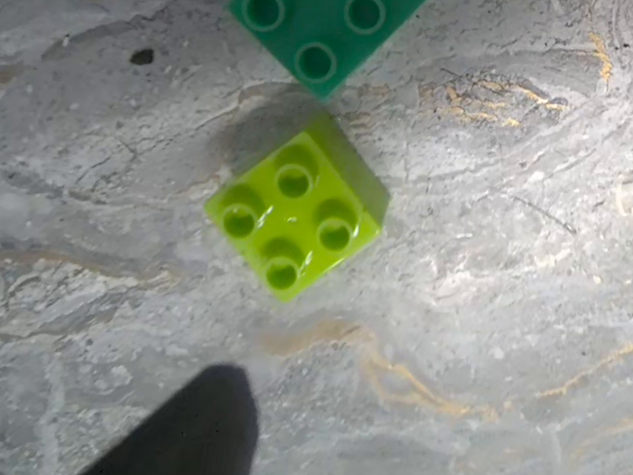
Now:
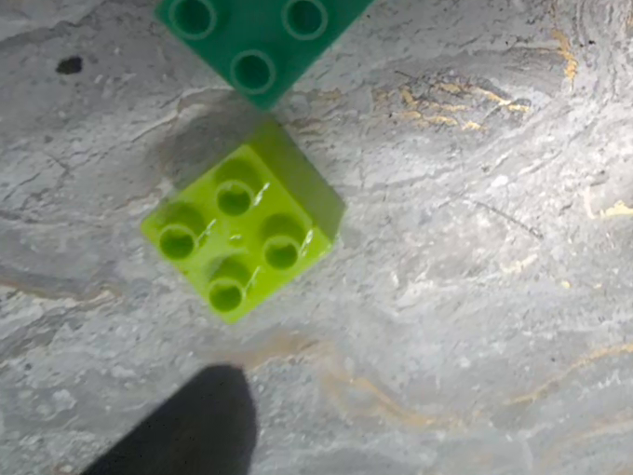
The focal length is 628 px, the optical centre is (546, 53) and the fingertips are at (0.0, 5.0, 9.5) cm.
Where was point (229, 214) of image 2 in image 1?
[288, 196]
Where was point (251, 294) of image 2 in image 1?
[304, 276]
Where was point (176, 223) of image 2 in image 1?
[238, 203]
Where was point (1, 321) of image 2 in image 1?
[67, 297]
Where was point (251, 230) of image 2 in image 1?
[307, 213]
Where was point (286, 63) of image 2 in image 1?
[345, 56]
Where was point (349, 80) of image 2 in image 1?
[397, 76]
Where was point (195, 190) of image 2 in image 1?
[254, 175]
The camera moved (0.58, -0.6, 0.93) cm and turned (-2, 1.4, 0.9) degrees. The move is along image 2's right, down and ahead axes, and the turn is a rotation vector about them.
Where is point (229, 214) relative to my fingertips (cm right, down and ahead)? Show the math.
Match in image 1: (288, 196)
Lens distortion: small
With the camera's turn undone = (288, 196) rotated by (2, -1.4, -0.9) degrees = (274, 179)
Shift in x = 274 - 229 = 45 px
Pixels from centre = 274 - 546 = -272 px
Depth = (focal length * move right - pixels from centre * move ahead) / shift = (628 * 0.58 - (-272) * 0.93) / 45 = (364.24 - (-252.96)) / 45 = 617.2 / 45 = 13.7 cm
Right of the camera ~ -6.9 cm
Down from the camera ~ 3.3 cm
From the fingertips = (right, down, depth) - fingertips = (-6.9, 3.3, 13.7) - (0.0, 5.0, 9.5) = (-6.9, -1.7, 4.2) cm
If I closed now, would that point be between the fingertips? no
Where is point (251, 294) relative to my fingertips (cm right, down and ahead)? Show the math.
Match in image 1: (304, 276)
Lens distortion: small
With the camera's turn undone = (304, 276) rotated by (2, -1.4, -0.9) degrees = (293, 257)
Shift in x = 293 - 251 = 42 px
Pixels from centre = 293 - 546 = -253 px
Depth = (focal length * move right - pixels from centre * move ahead) / shift = (628 * 0.58 - (-253) * 0.93) / 42 = (364.24 - (-235.29)) / 42 = 599.53 / 42 = 14.3 cm
Right of the camera ~ -6.7 cm
Down from the camera ~ 5.2 cm
From the fingertips = (right, down, depth) - fingertips = (-6.7, 5.2, 14.3) - (0.0, 5.0, 9.5) = (-6.7, 0.2, 4.8) cm
If I closed now, would that point be between the fingertips? no
